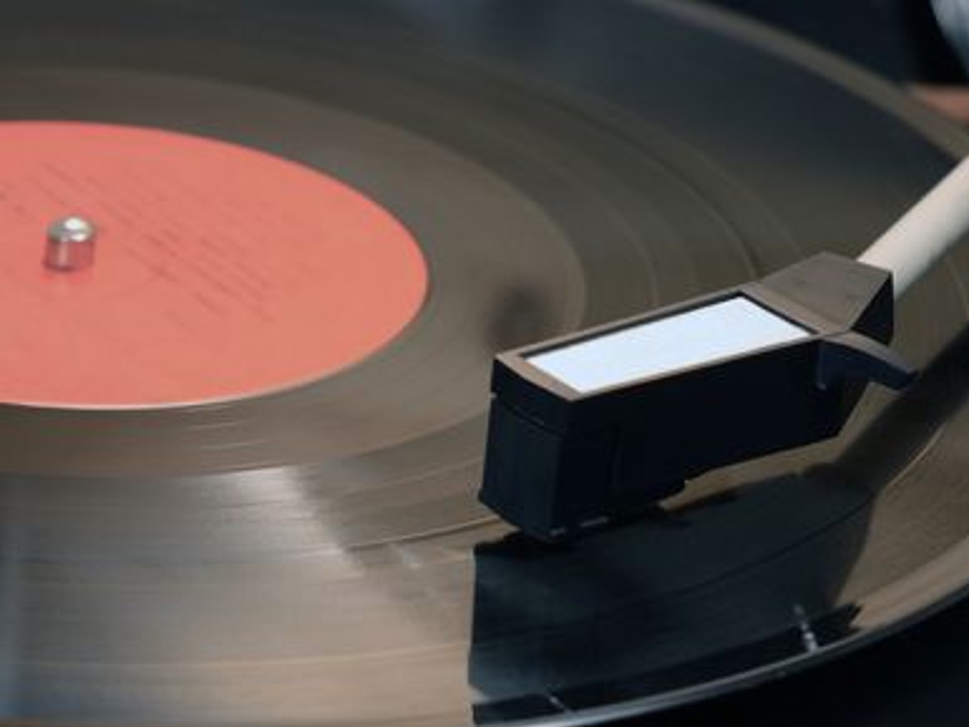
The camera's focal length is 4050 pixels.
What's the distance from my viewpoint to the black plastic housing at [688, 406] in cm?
53.3cm
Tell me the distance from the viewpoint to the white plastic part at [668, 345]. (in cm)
53.9cm
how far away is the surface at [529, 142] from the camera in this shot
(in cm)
67.7cm
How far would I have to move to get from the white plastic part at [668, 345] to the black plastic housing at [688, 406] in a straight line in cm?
1.0cm
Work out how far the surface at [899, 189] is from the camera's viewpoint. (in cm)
68.0cm
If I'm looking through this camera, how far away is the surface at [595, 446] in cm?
52.6cm
